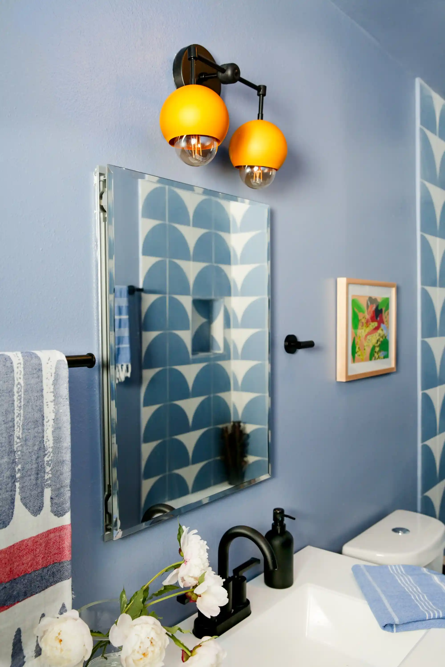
(1) Where along the depth axis is the black faucet near [234, 583], counting from the camera (centimeters)? Number only.
Solution: 155
(2) Where along the depth axis is the black sconce arm near [223, 75], counting from the camera (centimeters)? Number only.
Solution: 154
(3) Where along the depth axis is the rectangular beveled mirror near [181, 346], counting from the camera (centimeters)? Number only.
Solution: 159
(4) Where along the depth axis is the light wood picture frame near [365, 329], counting from the camera (centimeters)? Number only.
Solution: 217
(5) Where along the depth axis is the black soap dispenser near [281, 552], counting from the camera (centimeters)? Number only.
Solution: 167
